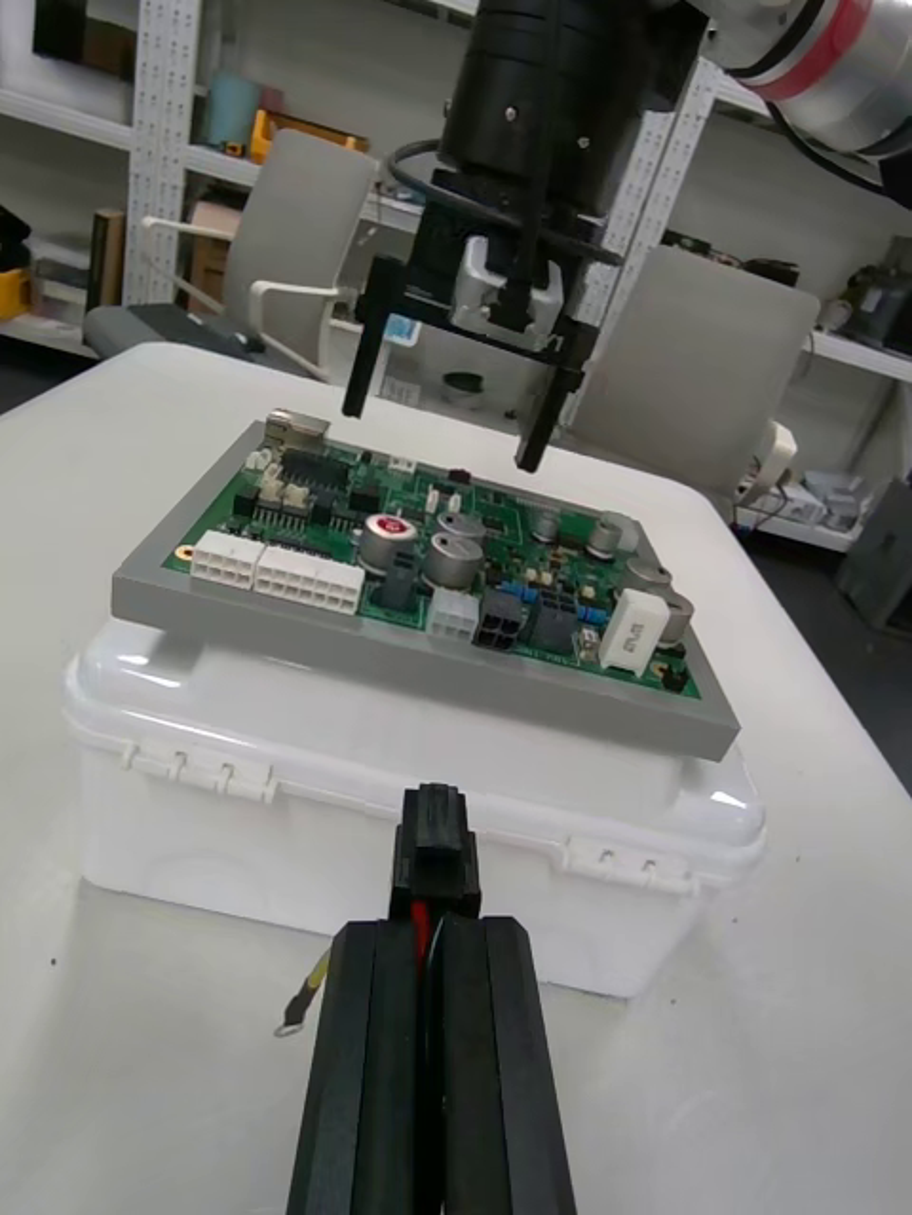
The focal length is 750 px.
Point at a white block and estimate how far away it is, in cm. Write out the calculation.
Pixel: (635, 631)
Edge pixels: (619, 667), (649, 595)
Apparent span = √((649 − 619)² + (667 − 595)²) = 78 px
True span ≈ 2.4 cm
Depth = focal length × true span / apparent span = 750 × 2.4 / 78 = 23.1 cm
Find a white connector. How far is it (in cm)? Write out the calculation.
Pixel: (223, 559)
Edge pixels: (195, 552), (255, 567)
Apparent span = √((255 − 195)² + (567 − 552)²) = 62 px
True span ≈ 1.9 cm
Depth = focal length × true span / apparent span = 750 × 1.9 / 62 = 23.0 cm
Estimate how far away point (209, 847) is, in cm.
26.9
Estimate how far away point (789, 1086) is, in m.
0.289
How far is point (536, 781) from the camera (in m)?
0.241
